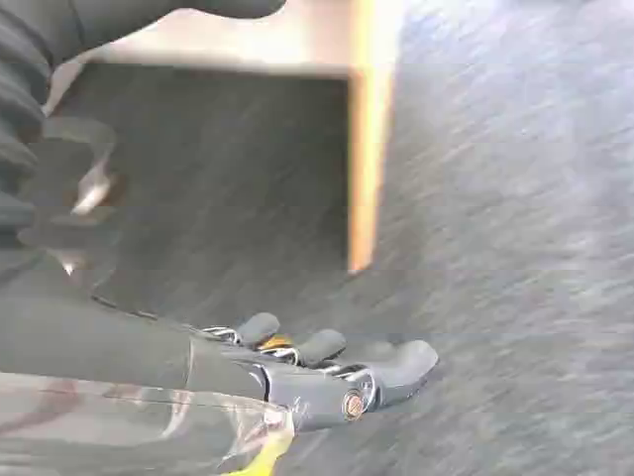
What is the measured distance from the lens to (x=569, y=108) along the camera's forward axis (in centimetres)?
117.6

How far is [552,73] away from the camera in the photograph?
1285mm

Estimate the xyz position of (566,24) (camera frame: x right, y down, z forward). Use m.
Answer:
(0.865, -0.742, 1.464)

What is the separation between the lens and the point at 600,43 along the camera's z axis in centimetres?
139.2

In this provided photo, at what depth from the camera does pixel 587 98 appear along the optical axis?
120.0 cm

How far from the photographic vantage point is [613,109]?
3.835 feet

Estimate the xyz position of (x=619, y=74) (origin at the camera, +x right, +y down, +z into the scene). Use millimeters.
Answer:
(918, -495, 1274)

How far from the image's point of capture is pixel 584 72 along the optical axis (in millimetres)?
1286

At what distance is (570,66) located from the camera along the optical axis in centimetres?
130.8

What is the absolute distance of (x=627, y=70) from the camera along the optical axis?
1289 millimetres

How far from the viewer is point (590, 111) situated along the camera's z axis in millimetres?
1166
